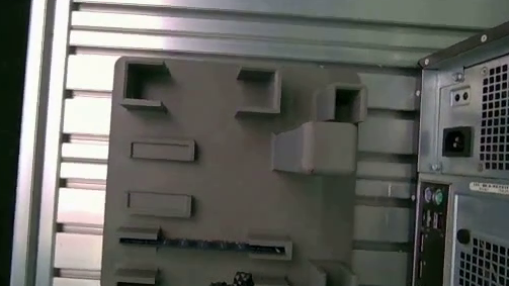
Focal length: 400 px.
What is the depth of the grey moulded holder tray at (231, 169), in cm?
35.3
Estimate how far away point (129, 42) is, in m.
0.359
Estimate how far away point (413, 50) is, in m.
0.363
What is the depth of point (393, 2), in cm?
36.3
